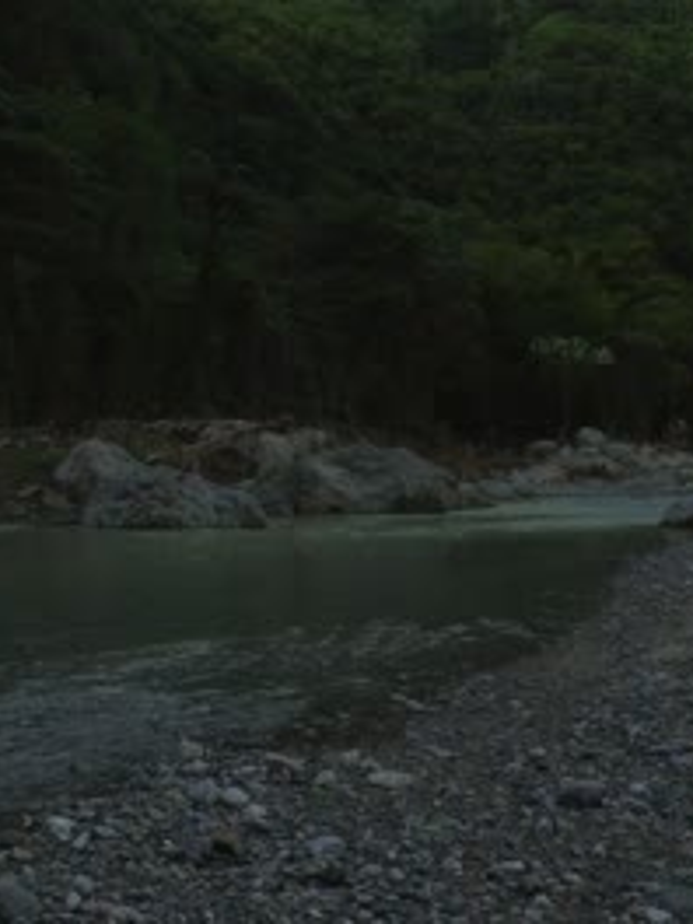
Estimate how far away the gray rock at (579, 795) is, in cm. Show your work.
Edge pixels: (556, 795), (608, 795)
Actual size ≈ 28.6 cm
Size in the image = 608 - 556 = 52 px
Focal length ≈ 1400 px
Distance from the camera = focal length · actual size / size in the image = 1400 · 28.6 / 52 = 770.0 cm
